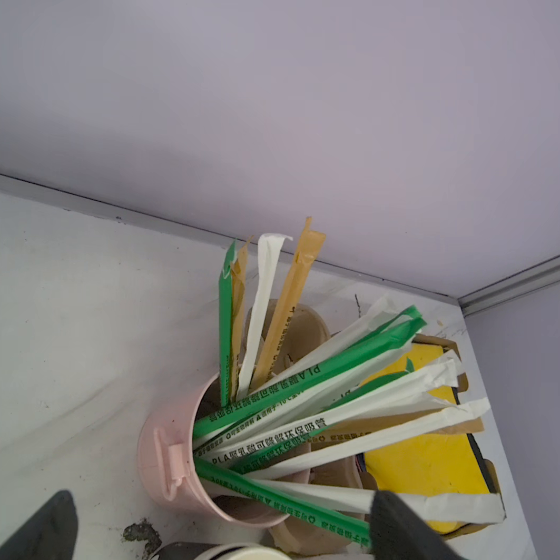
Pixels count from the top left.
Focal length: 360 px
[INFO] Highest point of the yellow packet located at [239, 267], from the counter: 208 mm
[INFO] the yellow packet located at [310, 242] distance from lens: 194 mm
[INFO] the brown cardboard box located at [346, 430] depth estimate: 232 mm
